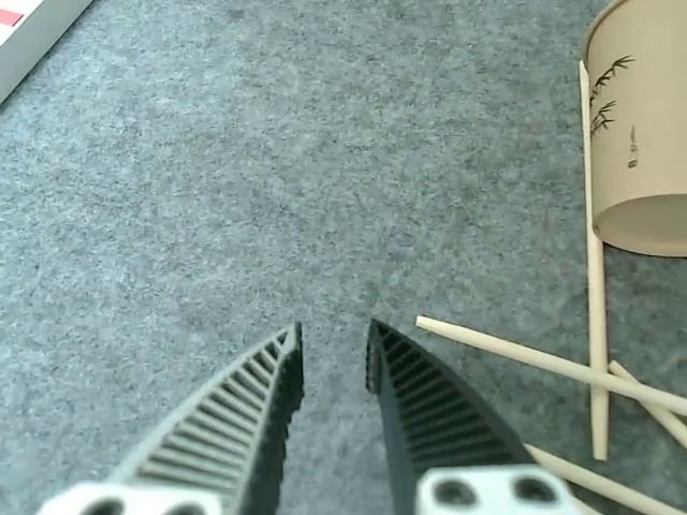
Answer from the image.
Say the depth of the point at (43, 253). No need to be exact.
Close to 9 inches.

depth check: the point at (511, 295) vs the point at (216, 42), which is farther
That would be the point at (216, 42).

the depth at the point at (234, 149)? No need to be exact.
That's 9 inches.

Distance of the point at (455, 252) from the lens? No need to be exact.
About 8 inches from the camera.

Depth to the point at (235, 371), please. No need to be exact.
About 4 inches from the camera.

how far away is the point at (659, 427) from the camera in this shot
No need to be exact.
Somewhere near 7 inches.

